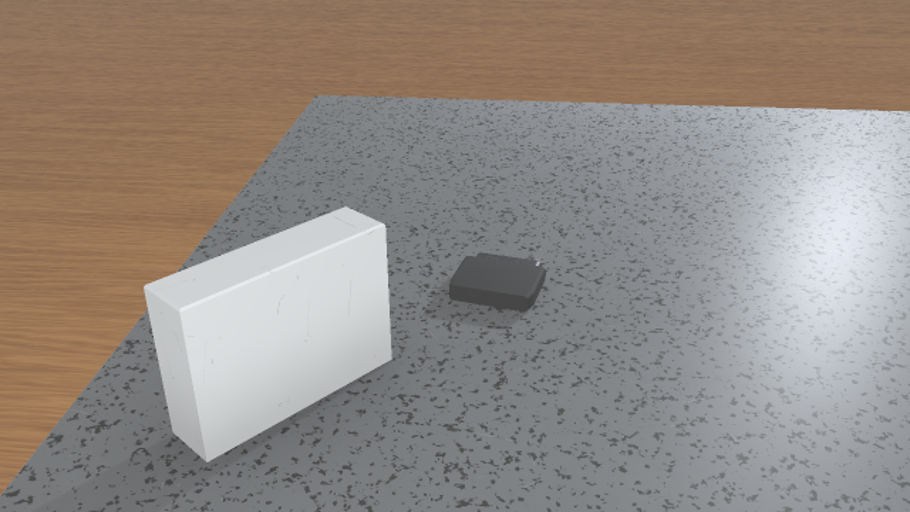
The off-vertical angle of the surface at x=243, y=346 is 0 deg.
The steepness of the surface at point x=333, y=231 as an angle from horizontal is 0 deg.
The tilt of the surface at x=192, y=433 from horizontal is 90 deg.
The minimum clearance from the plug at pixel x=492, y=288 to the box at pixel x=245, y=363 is 4.9 cm.
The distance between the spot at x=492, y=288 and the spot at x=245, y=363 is 12.6 cm.
